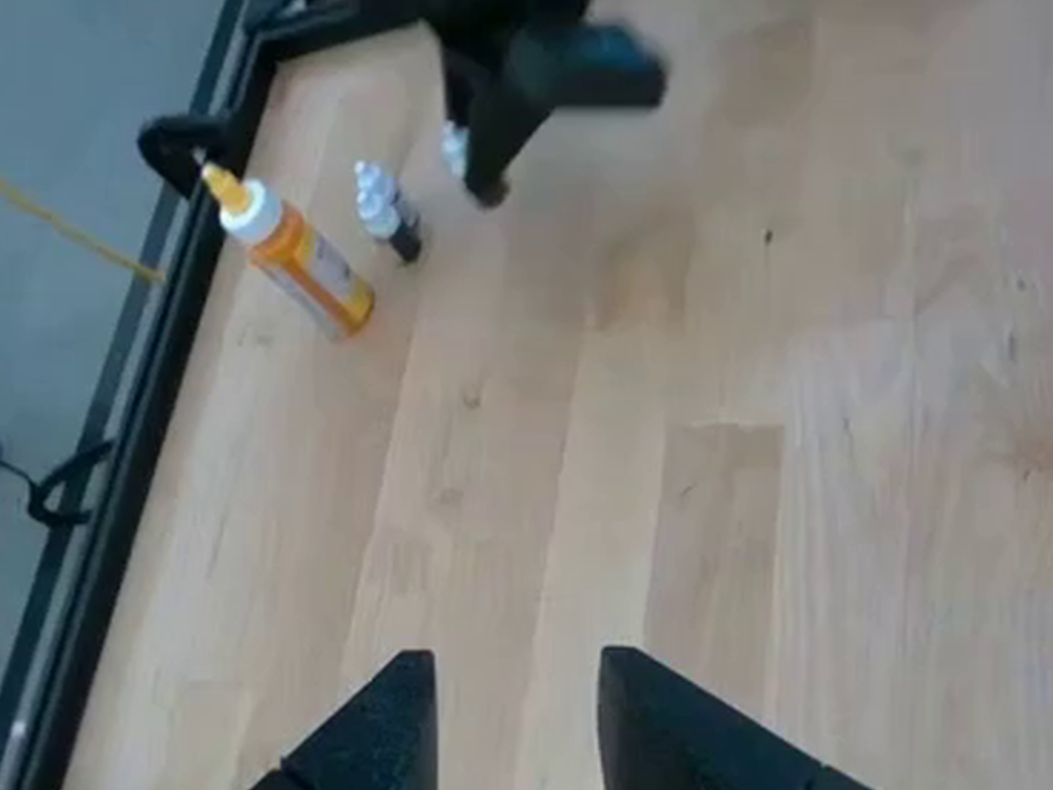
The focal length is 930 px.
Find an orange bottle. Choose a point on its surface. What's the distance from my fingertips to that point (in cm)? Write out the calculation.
Where the fingertips would meet: at (511, 681), depth: about 11.0 cm
Orange bottle: at (293, 253), depth: about 45.2 cm
Ahead = object depth - fingertip depth = 45.2 - 11.0 = 34.2 cm
Right of the fingertips: about -7.5 cm
Down from the fingertips: about -14.9 cm
Total distance = sqrt(ahead^2 + right^2 + down^2) = sqrt(34.2^2 + (-7.5)^2 + (-14.9)^2) = 38.1 cm
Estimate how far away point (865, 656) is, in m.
0.33
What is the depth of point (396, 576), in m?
0.43
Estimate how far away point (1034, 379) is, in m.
0.34
